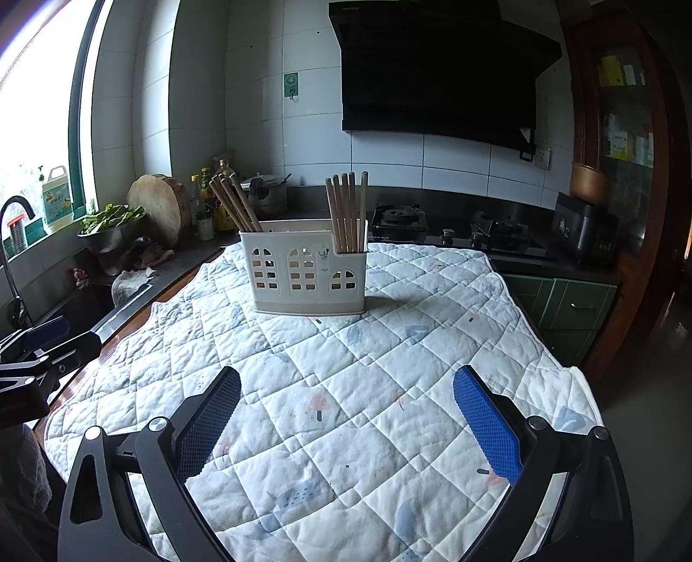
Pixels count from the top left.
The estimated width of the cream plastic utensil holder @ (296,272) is 19 centimeters.
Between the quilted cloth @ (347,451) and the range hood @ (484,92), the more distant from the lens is the range hood.
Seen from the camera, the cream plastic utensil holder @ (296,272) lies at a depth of 40 centimeters.
